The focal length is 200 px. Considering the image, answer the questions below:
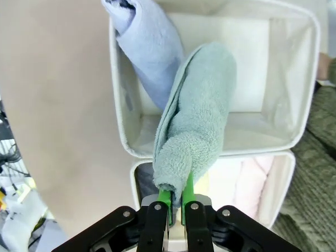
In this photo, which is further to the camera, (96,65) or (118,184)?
(118,184)

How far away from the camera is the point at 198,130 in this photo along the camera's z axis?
160 millimetres

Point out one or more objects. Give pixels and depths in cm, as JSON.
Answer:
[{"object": "grey-green towel", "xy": [196, 125], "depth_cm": 16.3}]

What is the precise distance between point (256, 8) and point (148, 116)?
0.266 meters

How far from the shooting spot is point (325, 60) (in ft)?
1.279

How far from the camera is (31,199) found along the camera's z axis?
62.3cm

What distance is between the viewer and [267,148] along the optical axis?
0.946 feet

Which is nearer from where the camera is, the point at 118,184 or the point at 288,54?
the point at 288,54

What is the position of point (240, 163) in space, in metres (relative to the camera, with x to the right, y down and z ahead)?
(0.142, 0.074, 0.376)

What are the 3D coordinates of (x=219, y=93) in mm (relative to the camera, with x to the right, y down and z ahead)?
(48, -30, 185)

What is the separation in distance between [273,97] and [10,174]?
0.928 m

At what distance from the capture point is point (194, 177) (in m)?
0.146

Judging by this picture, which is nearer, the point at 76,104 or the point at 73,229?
the point at 76,104

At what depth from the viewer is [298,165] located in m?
0.376

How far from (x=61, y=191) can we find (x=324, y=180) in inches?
25.04

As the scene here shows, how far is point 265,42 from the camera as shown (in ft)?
1.111

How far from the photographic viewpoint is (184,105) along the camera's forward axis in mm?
178

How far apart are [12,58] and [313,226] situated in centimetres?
73.9
